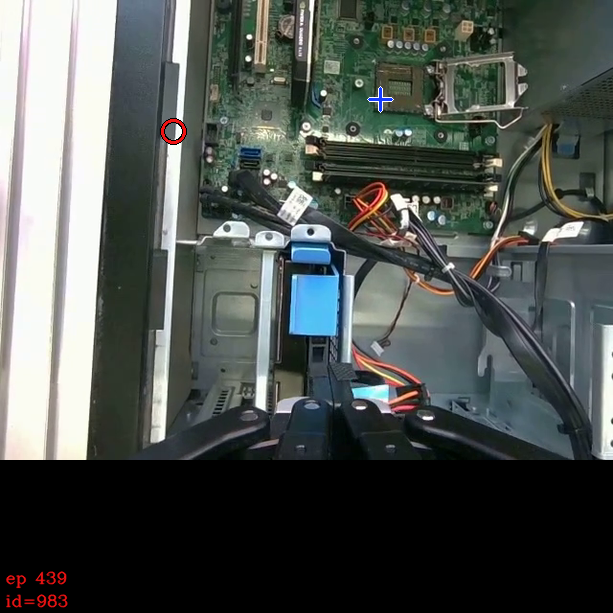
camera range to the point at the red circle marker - 0.154m
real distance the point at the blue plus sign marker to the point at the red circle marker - 0.212m
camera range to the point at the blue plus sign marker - 0.316m
